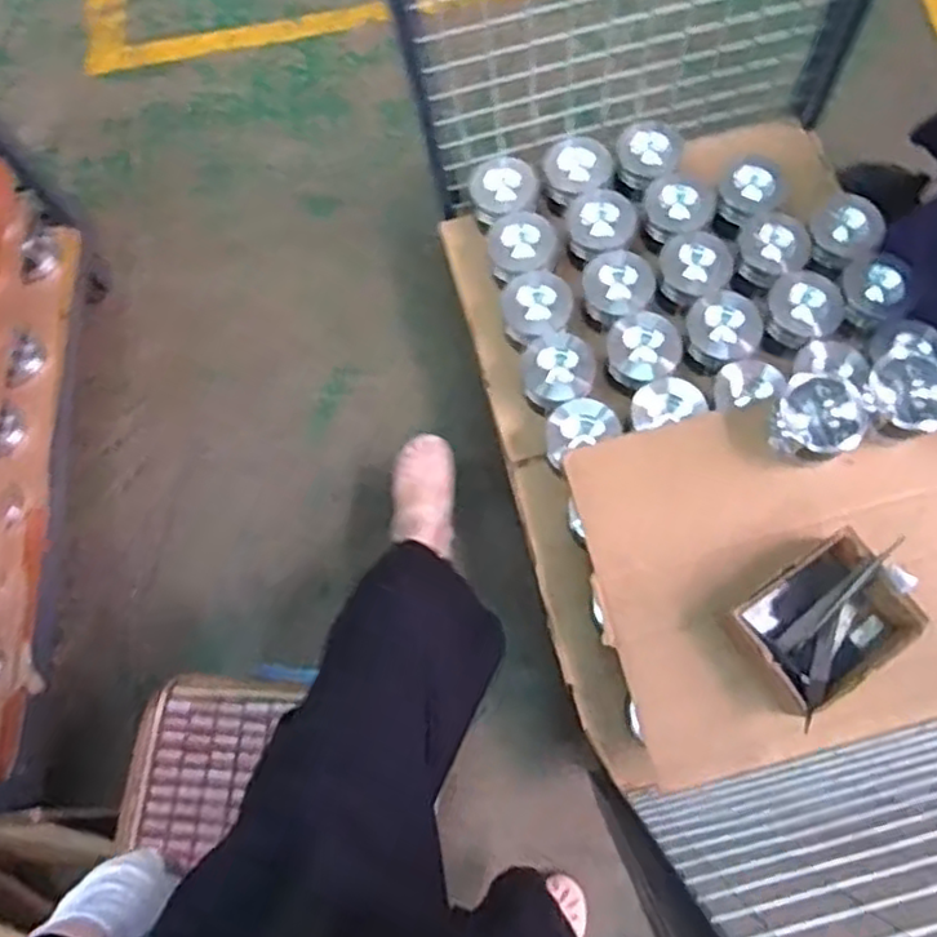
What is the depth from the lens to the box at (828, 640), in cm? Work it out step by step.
Edges: (756, 652), (902, 538)
Real size parallel to the image plane ~ 23.7 cm
Size in the image = sqrt((902 - 756)**2 + (652 - 538)**2) = 185 px
Focal length ~ 800 px
Depth = focal length * real size / size in the image = 800 * 23.7 / 185 = 102.5 cm
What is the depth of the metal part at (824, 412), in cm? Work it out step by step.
Edges: (770, 418), (868, 419)
Real size parallel to the image plane ~ 13.8 cm
Size in the image = sqrt((868 - 770)**2 + (419 - 418)**2) = 98 px
Depth = focal length * real size / size in the image = 800 * 13.8 / 98 = 112.7 cm
